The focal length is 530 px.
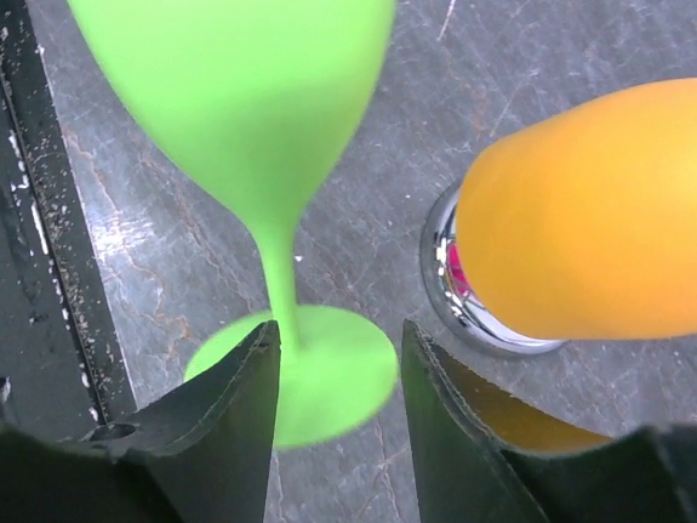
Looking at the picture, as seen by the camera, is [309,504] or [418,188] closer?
[309,504]

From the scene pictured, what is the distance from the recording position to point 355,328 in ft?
0.655

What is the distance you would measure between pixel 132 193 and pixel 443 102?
0.797 ft

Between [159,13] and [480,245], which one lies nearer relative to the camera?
[159,13]

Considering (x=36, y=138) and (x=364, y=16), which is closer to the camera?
(x=364, y=16)

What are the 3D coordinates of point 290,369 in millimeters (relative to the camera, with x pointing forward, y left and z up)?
(180, 20, -37)

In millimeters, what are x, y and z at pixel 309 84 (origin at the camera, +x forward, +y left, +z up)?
(114, 8, 38)

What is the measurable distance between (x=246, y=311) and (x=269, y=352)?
8.93 inches

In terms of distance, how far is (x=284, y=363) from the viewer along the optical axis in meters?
0.180

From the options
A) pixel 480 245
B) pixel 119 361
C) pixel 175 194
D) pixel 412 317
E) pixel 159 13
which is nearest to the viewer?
pixel 159 13

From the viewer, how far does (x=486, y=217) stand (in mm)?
177

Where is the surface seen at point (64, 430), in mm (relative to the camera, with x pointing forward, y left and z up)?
(300, 165, -98)

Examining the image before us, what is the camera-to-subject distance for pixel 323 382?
6.95 inches

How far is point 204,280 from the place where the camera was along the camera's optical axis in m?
0.339

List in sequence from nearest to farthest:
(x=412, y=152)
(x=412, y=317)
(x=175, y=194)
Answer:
(x=175, y=194) → (x=412, y=317) → (x=412, y=152)

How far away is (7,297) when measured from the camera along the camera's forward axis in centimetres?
30.5

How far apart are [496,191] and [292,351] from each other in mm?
87

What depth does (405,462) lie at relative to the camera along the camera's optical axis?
353mm

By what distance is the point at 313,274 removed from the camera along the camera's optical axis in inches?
14.20

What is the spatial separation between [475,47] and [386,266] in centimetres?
20.6

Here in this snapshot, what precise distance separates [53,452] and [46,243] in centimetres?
32.4

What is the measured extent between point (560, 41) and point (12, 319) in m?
0.475

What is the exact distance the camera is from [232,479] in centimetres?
8.3
